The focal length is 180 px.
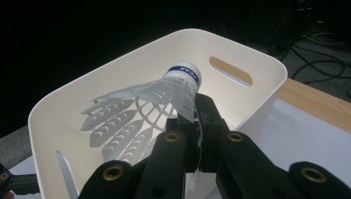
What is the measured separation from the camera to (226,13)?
1311mm

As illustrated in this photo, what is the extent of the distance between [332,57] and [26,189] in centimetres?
181.2

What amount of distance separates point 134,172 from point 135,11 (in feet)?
3.790

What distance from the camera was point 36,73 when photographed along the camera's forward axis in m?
0.963

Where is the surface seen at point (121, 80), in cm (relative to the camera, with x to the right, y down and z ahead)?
(-8.1, -2.8, 27.2)

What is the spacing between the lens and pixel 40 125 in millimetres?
200

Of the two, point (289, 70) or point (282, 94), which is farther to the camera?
point (289, 70)

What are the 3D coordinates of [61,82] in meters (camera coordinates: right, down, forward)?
(-0.672, -0.099, 1.059)

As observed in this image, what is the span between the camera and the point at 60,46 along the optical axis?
946mm

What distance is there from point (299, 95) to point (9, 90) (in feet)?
4.179

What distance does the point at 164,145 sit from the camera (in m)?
0.068

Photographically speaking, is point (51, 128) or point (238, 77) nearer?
point (51, 128)

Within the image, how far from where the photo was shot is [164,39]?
0.281 meters

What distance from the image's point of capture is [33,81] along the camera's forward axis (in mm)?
979

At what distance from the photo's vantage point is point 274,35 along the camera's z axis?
51.70 inches

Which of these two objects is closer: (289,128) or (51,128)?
(51,128)

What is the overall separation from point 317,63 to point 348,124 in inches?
50.73
